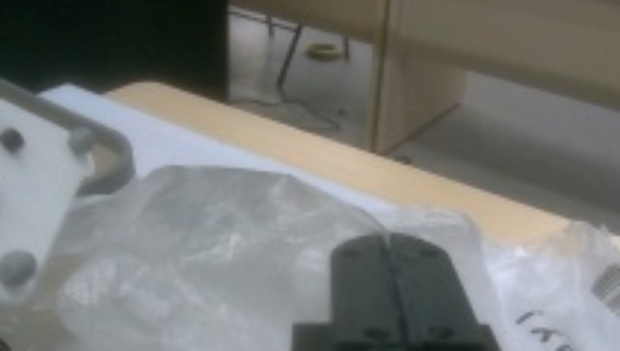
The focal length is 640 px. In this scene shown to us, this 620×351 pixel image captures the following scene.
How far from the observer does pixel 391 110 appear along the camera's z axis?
1.965 m

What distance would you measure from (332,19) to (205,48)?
479 mm

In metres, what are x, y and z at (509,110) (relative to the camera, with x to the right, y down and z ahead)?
(0.738, -0.236, 2.388)

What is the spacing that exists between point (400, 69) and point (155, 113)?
1.361 metres

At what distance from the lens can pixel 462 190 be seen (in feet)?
1.759

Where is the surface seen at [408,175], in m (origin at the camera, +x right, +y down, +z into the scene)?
(0.085, 0.001, 0.553)

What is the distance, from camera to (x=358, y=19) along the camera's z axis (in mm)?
1863

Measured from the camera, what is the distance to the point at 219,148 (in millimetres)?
544

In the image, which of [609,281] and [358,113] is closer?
[609,281]

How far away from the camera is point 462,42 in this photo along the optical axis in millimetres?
1715

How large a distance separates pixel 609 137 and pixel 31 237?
2410 millimetres

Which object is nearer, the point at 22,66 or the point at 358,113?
the point at 22,66

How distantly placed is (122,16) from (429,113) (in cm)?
116.8

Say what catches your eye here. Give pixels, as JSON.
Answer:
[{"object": "bag", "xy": [190, 261]}]

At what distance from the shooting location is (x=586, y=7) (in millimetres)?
1503

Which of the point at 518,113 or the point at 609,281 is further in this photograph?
the point at 518,113

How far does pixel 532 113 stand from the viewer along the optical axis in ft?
7.811

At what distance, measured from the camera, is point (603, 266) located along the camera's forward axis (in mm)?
341
